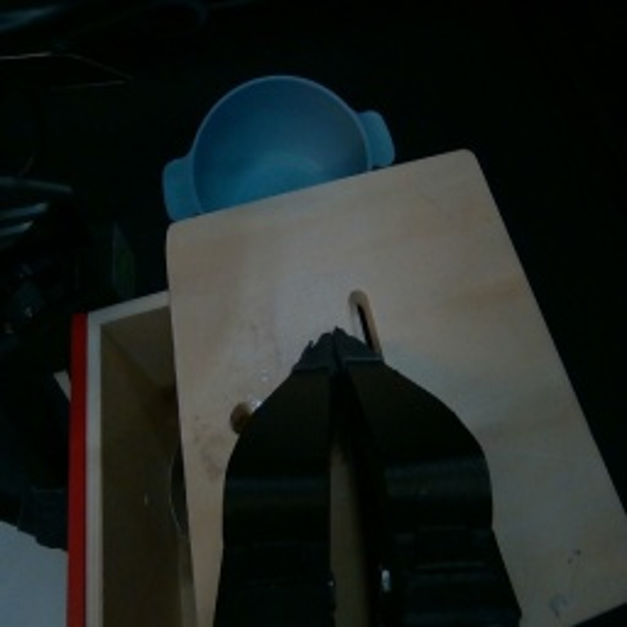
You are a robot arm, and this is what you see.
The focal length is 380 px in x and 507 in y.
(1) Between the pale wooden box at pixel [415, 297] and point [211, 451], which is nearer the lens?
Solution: Point [211, 451].
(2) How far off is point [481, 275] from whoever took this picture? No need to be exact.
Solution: 16 centimetres.
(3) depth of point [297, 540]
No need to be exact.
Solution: 7 centimetres.
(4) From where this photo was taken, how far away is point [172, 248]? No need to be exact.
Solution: 15 centimetres.
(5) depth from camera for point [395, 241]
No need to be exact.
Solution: 16 centimetres.
